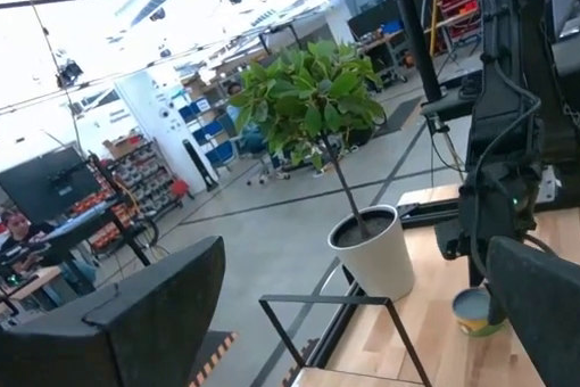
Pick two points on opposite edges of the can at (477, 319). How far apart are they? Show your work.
Actual span ≈ 6.7 cm
Edge pixels: (465, 291), (485, 335)
Span in pixels = √((485 − 465)² + (335 − 291)²) = 48 px
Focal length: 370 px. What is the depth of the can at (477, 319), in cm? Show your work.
Distance from the camera = focal length × actual span ÷ span in pixels = 370 × 6.7 ÷ 48 = 51.6 cm
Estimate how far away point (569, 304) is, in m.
0.075
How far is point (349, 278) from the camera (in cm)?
78.1
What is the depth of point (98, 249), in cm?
399.4
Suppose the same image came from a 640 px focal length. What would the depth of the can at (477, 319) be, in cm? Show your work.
Distance from the camera = focal length × actual span ÷ span in pixels = 640 × 6.7 ÷ 48 = 89.3 cm
